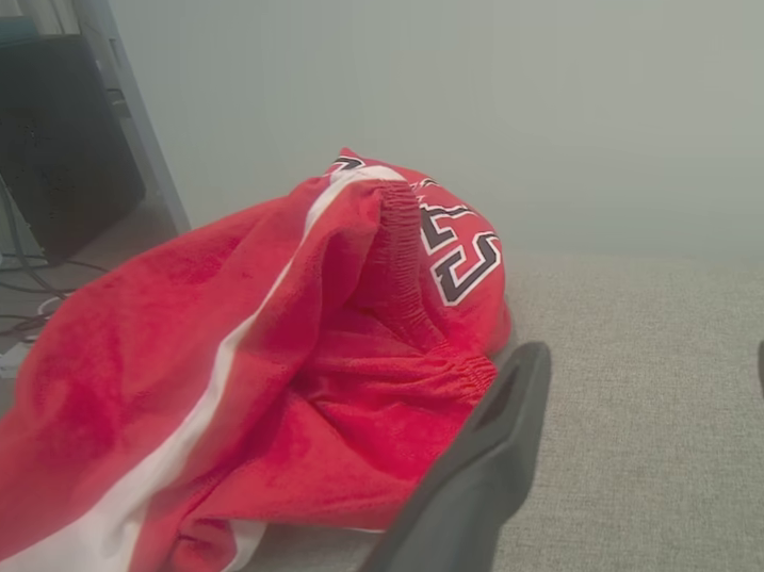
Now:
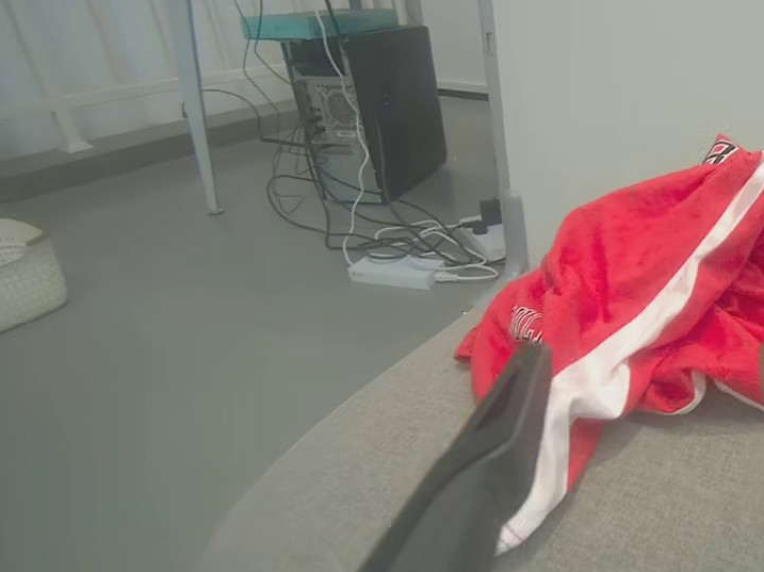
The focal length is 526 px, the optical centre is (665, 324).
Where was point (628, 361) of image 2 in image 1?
[138, 515]
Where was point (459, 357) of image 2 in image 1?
out of view
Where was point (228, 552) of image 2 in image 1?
out of view
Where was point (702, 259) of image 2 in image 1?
[239, 342]
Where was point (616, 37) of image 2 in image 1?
[280, 34]
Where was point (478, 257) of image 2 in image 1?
hidden
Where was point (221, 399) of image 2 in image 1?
out of view
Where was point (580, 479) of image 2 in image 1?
out of view
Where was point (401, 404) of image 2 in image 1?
out of view
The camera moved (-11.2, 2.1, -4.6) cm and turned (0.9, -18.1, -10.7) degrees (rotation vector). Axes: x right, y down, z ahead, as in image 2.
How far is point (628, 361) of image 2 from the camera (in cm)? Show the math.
Same point in image 1: (138, 515)
Lens distortion: too large to triangulate
Depth by eye: about 26.9 cm
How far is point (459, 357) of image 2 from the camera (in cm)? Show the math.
Same point in image 1: out of view, so can't triangulate
Depth by eye: about 32.9 cm
